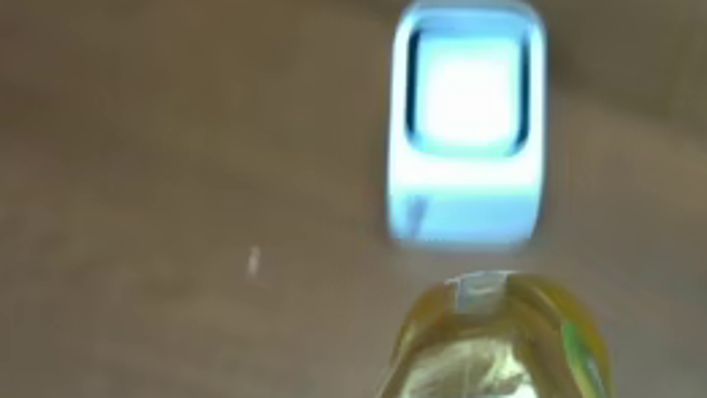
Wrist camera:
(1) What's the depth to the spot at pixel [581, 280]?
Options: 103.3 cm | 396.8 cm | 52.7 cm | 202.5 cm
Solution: 52.7 cm
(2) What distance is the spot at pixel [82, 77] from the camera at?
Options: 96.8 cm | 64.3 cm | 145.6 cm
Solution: 64.3 cm
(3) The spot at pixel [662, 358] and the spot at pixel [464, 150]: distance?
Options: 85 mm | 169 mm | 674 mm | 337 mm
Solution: 169 mm
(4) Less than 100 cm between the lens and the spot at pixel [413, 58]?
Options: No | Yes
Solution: Yes
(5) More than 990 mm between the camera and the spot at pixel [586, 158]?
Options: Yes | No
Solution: No
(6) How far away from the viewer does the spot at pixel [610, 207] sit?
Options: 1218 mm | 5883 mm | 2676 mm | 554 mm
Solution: 554 mm
